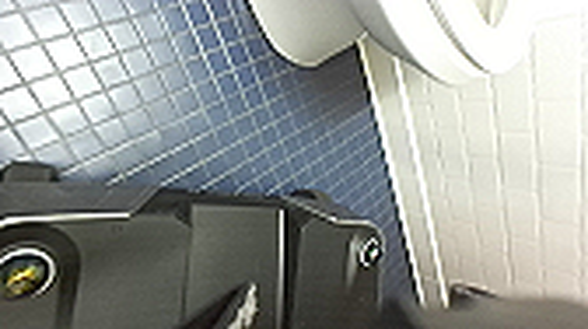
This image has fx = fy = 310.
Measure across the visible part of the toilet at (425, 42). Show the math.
Actual size: about 49.9 cm
Edge pixels: (274, 42), (526, 42)
Size in the image = 526 - 274 = 252 px
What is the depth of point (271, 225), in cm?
54.5
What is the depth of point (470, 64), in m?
0.47
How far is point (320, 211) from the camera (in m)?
0.61
